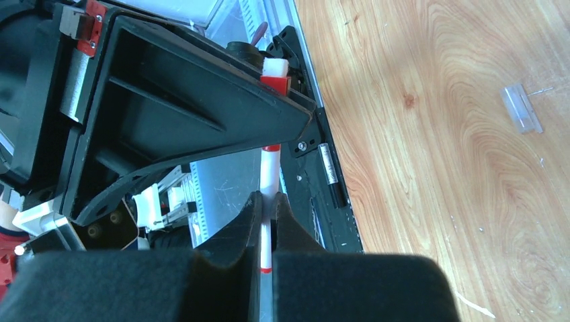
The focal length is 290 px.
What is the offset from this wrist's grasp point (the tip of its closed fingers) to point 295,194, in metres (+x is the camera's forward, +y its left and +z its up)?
(0.308, -0.027, -0.037)

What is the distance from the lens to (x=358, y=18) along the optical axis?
14.06 inches

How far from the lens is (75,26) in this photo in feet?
0.330

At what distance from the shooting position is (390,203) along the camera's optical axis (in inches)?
13.12

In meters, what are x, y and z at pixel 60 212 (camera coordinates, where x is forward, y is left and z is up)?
(0.135, 0.105, -0.025)

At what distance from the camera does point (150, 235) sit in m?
1.050

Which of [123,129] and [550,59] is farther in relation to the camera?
[550,59]

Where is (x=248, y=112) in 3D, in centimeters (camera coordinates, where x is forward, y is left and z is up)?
(12.1, 1.4, 2.0)

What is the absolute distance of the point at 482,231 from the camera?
0.262m

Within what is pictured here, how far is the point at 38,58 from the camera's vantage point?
0.350ft

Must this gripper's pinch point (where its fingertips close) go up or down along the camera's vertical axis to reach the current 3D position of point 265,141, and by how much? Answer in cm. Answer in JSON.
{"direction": "up", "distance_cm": 2.7}

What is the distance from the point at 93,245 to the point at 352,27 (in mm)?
356

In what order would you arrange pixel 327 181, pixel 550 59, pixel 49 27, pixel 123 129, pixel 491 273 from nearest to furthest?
pixel 49 27 → pixel 123 129 → pixel 550 59 → pixel 491 273 → pixel 327 181

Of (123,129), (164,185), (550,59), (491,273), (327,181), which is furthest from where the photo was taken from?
(164,185)

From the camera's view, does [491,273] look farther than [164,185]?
No

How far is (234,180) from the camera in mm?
613

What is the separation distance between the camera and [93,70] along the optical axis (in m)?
0.109

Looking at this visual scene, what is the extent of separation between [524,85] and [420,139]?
0.095m

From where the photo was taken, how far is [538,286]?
0.765 ft

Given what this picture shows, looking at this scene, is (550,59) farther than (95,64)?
Yes

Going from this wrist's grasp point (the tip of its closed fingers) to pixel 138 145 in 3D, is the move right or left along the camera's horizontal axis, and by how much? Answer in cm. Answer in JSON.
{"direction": "left", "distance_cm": 6.1}

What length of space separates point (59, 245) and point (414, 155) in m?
0.312

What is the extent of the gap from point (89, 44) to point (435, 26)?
302mm

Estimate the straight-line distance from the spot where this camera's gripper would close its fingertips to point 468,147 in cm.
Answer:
21.9

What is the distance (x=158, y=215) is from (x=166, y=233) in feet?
0.303

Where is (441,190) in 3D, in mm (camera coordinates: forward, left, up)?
(289, -160, -32)

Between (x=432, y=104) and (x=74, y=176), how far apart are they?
302 mm
